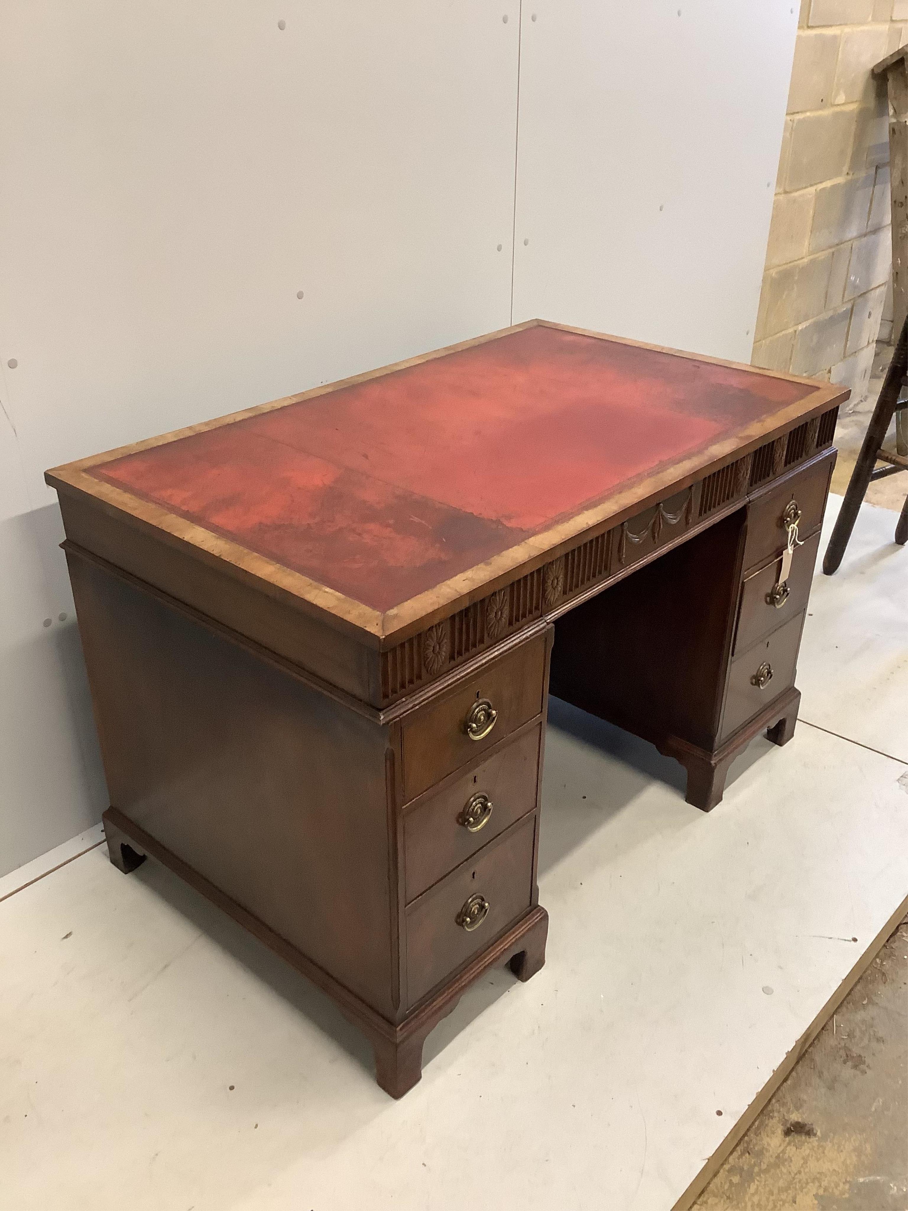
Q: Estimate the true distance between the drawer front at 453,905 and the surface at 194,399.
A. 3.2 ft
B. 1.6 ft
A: A
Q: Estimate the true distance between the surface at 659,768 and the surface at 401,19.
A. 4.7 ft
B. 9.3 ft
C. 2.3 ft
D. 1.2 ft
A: A
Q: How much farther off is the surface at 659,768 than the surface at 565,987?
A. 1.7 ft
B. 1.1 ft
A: A
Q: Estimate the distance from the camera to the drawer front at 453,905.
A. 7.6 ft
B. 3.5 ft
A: A
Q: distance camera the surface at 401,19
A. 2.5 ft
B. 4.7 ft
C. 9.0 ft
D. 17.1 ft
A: C
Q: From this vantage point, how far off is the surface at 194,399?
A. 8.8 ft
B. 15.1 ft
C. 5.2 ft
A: A
